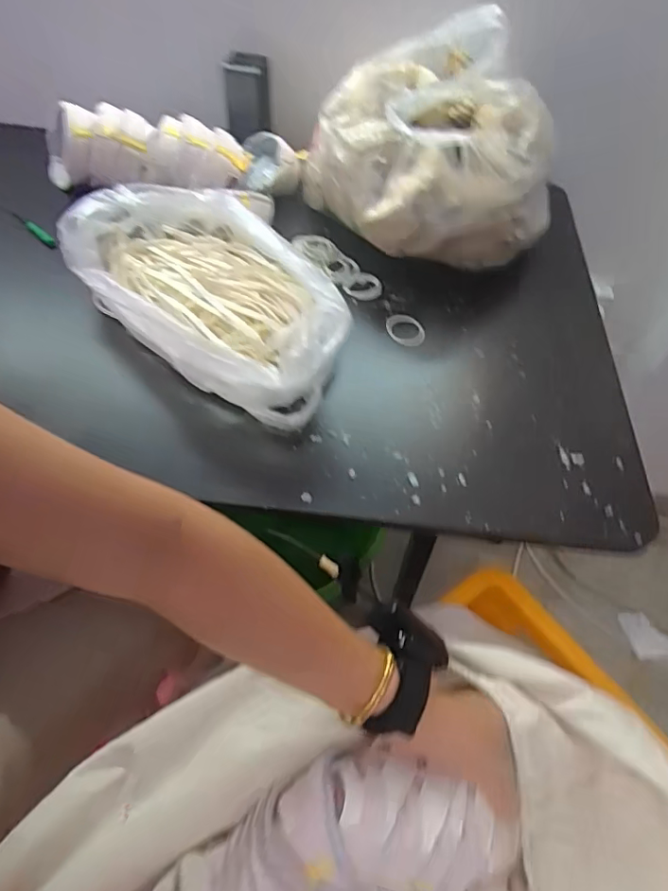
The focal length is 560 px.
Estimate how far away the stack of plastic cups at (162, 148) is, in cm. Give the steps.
Edge pixels: (48, 148), (305, 154)
Real size ≈ 34.8 cm
Size in pixels = √((305 − 48)² + (154 − 148)²) = 257 px
Depth = focal length × real size / size in pixels = 560 × 34.8 / 257 = 75.8 cm
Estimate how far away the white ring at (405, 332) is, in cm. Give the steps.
Edge pixels: (386, 330), (424, 330)
Real size ≈ 4.6 cm
Size in pixels = 424 − 386 = 38 px
Depth = focal length × real size / size in pixels = 560 × 4.6 / 38 = 67.8 cm
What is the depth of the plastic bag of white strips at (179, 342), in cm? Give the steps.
Edge pixels: (73, 203), (320, 403)
Real size ≈ 33.7 cm
Size in pixels = √((320 − 73)² + (403 − 203)²) = 318 px
Depth = focal length × real size / size in pixels = 560 × 33.7 / 318 = 59.3 cm
